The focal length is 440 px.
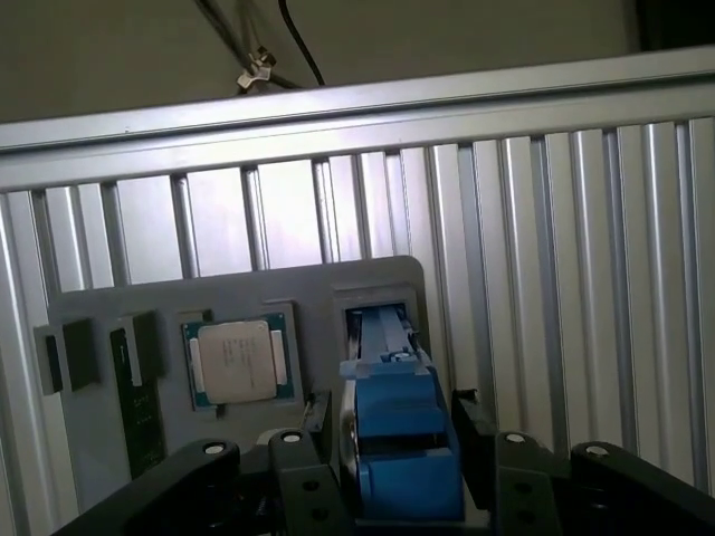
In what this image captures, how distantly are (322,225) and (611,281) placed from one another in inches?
6.77

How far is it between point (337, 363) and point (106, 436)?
13.6cm

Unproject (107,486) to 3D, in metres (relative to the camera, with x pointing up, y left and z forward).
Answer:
(-0.119, 0.140, 0.246)

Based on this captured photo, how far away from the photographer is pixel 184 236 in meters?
0.255

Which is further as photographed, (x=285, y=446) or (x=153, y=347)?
(x=153, y=347)

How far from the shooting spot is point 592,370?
0.257 metres

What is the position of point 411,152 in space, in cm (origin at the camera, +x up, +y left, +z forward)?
(7.0, -3.1, 25.4)

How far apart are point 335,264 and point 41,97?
114.7 centimetres

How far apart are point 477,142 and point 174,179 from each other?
0.177m

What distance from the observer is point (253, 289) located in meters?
0.248

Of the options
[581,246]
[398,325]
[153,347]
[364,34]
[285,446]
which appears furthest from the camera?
[364,34]

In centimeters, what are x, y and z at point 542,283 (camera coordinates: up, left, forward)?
(-0.5, -10.8, 25.7)

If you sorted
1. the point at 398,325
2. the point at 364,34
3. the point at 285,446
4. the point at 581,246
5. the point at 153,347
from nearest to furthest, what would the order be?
the point at 285,446 < the point at 398,325 < the point at 153,347 < the point at 581,246 < the point at 364,34

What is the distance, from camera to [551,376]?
0.257 meters

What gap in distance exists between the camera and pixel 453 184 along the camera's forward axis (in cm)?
25.5

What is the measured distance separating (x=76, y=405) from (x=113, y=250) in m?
0.090

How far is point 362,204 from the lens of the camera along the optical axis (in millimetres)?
255

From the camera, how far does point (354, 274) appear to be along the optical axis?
0.247 metres

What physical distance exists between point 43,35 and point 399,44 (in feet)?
2.749

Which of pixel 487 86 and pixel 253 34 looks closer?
pixel 487 86

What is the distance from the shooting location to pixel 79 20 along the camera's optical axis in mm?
1031

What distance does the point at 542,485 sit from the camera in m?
0.082

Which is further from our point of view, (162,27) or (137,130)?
(162,27)
